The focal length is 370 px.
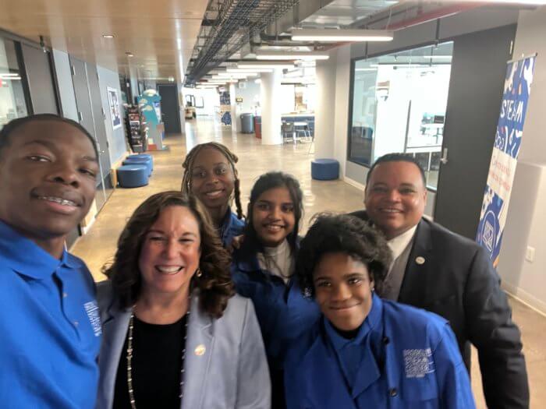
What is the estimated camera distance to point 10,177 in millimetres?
981

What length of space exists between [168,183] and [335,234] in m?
7.86

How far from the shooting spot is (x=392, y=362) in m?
1.06

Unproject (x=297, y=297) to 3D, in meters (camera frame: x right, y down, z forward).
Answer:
(0.10, 0.37, 1.44)

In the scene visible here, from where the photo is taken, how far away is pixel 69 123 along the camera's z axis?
44.2 inches

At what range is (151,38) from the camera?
4203 mm

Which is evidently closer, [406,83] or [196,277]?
[196,277]

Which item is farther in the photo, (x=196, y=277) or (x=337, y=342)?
(x=196, y=277)

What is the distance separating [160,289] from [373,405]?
0.75 m

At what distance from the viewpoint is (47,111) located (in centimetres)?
472

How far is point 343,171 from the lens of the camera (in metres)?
8.53

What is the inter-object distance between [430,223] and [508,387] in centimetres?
62

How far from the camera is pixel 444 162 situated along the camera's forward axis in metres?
4.91

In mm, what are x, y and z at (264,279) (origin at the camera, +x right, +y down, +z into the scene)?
(-34, 309, 1509)

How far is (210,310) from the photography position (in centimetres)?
127

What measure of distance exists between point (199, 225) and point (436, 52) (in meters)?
5.80

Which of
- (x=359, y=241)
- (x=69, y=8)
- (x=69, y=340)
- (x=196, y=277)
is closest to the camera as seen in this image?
(x=69, y=340)

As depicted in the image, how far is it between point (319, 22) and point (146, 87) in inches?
698

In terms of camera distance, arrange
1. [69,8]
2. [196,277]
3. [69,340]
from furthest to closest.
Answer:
[69,8]
[196,277]
[69,340]

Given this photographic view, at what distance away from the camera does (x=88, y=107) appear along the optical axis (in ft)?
21.5

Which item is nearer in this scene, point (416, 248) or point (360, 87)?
point (416, 248)

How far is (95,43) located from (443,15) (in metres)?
4.13

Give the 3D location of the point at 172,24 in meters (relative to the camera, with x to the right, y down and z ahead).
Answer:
(-0.90, -1.62, 3.30)
